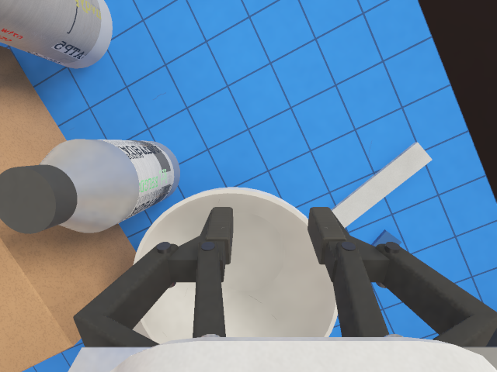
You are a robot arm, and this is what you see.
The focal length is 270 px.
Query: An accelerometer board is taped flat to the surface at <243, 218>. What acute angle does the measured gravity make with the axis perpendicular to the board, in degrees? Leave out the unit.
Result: 0
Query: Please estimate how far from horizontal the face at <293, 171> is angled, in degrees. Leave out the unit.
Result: 0
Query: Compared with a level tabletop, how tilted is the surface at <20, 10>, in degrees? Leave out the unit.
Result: 90
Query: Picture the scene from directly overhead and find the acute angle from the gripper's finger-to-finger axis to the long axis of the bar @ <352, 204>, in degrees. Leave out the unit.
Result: 42
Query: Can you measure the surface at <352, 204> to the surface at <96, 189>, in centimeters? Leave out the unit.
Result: 18
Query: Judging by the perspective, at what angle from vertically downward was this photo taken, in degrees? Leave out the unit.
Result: 10
